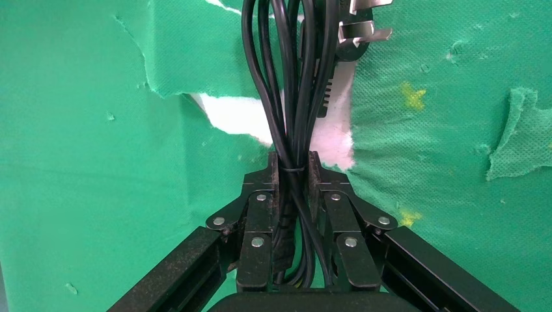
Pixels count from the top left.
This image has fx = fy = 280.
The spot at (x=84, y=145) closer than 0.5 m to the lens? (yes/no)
yes
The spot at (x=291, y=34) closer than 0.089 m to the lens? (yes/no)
no
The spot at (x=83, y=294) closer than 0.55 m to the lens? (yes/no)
yes
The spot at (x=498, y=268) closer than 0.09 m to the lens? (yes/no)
no
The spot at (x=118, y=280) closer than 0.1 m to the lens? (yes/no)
no
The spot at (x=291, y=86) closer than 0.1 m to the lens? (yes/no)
no
